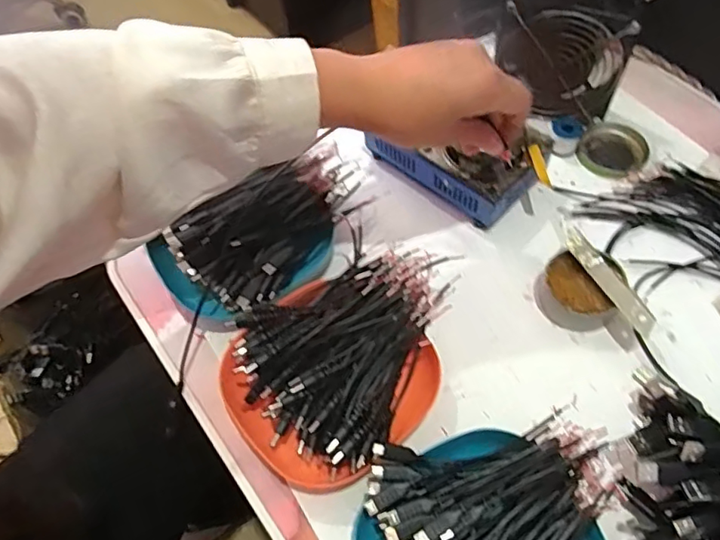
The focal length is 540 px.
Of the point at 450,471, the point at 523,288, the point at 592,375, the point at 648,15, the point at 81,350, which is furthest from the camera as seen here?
the point at 81,350

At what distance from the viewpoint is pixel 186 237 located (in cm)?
43.0

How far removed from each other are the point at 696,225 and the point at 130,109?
45.3 centimetres

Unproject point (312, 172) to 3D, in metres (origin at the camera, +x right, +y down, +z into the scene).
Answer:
(-0.038, -0.080, 0.457)

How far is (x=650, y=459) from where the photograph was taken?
0.331m

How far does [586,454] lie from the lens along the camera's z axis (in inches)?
12.66

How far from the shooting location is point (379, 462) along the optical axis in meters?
0.344

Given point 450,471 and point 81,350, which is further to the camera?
point 81,350

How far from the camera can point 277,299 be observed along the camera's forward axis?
0.412 metres

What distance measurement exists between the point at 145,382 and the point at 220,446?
88mm

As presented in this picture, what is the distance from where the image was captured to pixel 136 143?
30.3 cm

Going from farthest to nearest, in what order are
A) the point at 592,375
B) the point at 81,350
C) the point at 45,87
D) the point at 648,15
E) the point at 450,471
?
the point at 81,350, the point at 648,15, the point at 592,375, the point at 450,471, the point at 45,87

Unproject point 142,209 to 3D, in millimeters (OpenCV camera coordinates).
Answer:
(-127, -35, 331)

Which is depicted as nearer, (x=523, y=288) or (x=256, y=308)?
(x=256, y=308)

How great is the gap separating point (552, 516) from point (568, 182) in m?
0.310

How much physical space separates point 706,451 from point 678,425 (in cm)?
2.2

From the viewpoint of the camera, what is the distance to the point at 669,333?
417mm

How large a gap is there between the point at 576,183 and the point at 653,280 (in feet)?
0.386

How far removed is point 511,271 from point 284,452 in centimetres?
23.5

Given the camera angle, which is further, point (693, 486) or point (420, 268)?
point (420, 268)

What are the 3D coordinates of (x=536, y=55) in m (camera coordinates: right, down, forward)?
(0.163, -0.198, 0.499)

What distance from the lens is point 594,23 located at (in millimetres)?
463

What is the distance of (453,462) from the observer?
34.0cm
